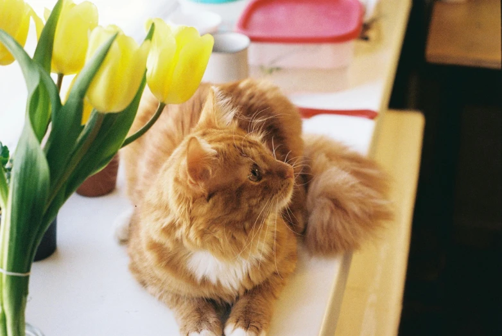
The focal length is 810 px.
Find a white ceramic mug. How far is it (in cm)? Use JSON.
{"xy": [228, 58], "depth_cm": 116.7}
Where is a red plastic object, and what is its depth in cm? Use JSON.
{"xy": [342, 112], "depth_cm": 124.7}
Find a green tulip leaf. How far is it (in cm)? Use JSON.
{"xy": [70, 121], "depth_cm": 72.1}
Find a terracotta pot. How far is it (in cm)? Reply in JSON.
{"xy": [101, 180], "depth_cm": 110.3}
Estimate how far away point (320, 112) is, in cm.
126.7
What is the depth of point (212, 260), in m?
0.930
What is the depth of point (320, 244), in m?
1.017
